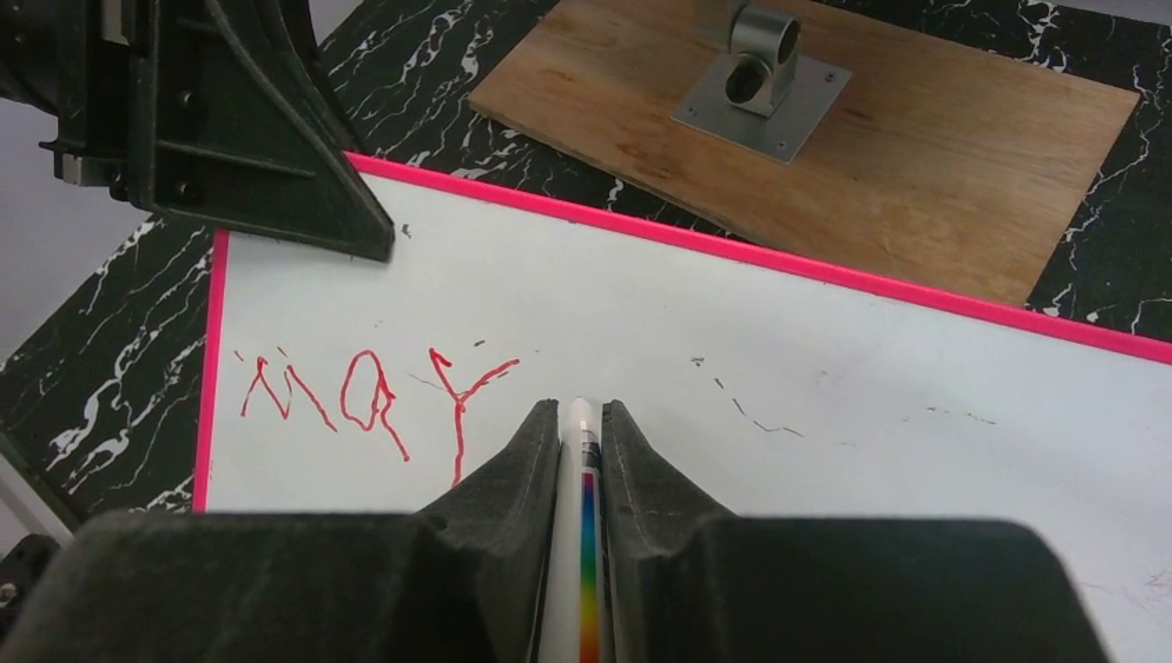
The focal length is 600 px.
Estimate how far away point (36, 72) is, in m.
0.20
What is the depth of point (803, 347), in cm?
18.4
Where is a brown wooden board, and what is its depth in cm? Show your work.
Position in the image: (886, 152)
Endpoints: (516, 46), (1079, 205)
Size in the image = √((1079 - 516)² + (205 - 46)²) = 585 px
True size ≈ 44.0 cm
Distance = focal length × true size / size in the image = 600 × 44.0 / 585 = 45.1 cm
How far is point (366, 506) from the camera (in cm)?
22.2
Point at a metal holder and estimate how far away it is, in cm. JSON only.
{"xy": [764, 62], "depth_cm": 40.2}
